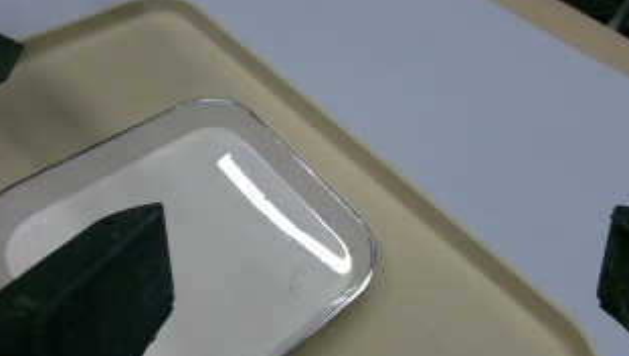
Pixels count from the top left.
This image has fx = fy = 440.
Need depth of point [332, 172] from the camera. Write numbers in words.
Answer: Twenty-six centimetres
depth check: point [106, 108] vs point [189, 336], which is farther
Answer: Point [106, 108]
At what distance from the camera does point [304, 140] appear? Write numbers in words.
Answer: Twenty-seven centimetres
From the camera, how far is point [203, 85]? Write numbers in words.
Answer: Thirty centimetres
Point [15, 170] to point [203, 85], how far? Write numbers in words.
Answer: Twelve centimetres
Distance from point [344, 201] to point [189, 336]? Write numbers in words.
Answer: Eleven centimetres
